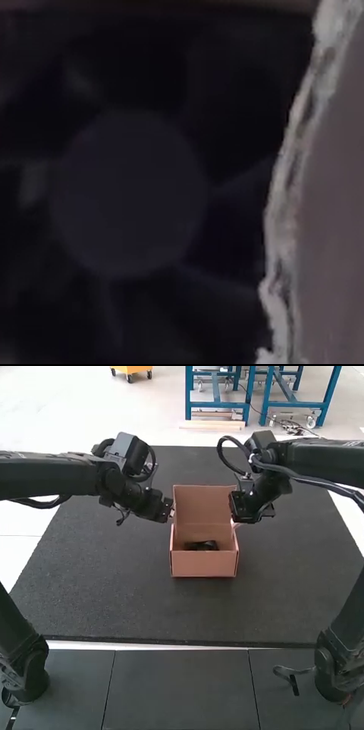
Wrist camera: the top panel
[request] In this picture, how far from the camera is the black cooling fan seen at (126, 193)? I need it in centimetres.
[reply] 23.3 centimetres
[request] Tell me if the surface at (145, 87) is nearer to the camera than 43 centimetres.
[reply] yep
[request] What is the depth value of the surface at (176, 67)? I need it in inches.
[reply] 9.1 inches
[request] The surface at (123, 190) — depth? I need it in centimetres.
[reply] 23.4 centimetres
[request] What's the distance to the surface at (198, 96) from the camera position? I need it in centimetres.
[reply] 22.9 centimetres
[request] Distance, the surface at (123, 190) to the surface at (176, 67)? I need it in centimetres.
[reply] 3.4 centimetres
